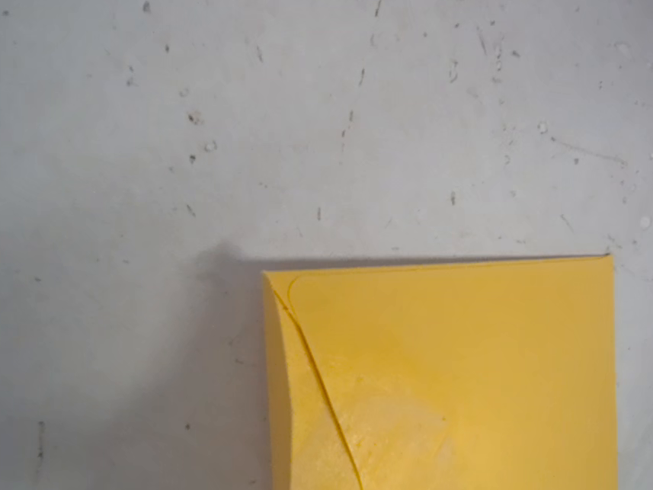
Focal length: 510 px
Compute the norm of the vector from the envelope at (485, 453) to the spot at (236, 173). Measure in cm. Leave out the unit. 9.8
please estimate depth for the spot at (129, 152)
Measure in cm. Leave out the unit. 11.8
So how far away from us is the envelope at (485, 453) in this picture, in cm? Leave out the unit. 14.0
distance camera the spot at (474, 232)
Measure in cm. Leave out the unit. 14.6
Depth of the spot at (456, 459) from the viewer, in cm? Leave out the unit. 13.6
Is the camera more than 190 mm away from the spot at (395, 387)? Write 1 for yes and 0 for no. 0
